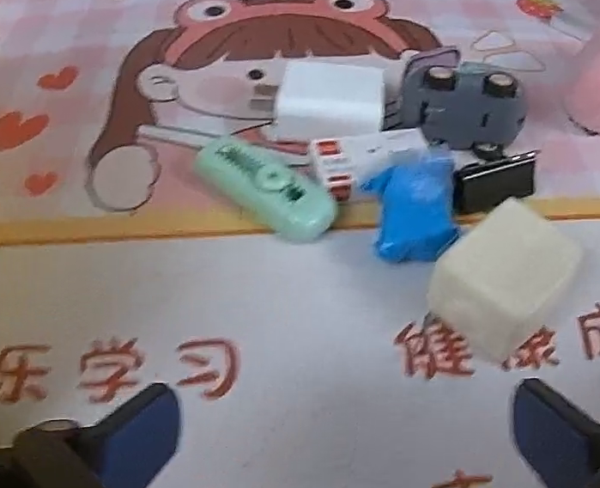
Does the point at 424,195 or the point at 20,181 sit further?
the point at 20,181

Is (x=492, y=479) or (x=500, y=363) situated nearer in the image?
(x=492, y=479)

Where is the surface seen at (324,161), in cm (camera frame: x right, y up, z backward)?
(1.1, 3.8, -29.1)

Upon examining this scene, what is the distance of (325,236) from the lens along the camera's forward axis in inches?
11.07

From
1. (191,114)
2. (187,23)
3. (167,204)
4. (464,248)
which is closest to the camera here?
(464,248)

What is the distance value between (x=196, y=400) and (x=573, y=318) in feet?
0.516

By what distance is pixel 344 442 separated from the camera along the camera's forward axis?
0.218m

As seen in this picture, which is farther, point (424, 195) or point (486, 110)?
point (486, 110)

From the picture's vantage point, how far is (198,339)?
0.246 meters

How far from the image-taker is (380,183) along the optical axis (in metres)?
0.276

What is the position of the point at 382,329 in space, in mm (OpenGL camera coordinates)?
(32, -34, -250)

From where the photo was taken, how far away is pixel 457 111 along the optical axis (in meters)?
0.301

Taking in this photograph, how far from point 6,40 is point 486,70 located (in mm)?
317

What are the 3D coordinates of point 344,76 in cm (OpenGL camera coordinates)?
(2.2, 8.4, -31.6)

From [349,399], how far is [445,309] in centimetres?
5.2

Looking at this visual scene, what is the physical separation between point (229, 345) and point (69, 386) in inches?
2.54

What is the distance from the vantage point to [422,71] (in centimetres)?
29.8

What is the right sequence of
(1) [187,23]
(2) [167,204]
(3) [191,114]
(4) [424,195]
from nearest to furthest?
1. (4) [424,195]
2. (2) [167,204]
3. (3) [191,114]
4. (1) [187,23]

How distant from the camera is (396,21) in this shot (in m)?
0.409

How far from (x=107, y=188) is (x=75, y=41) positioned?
0.150 meters

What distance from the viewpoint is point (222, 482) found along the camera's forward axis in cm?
20.8

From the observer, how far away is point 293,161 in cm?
31.4

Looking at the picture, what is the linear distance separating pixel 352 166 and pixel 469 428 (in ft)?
0.421
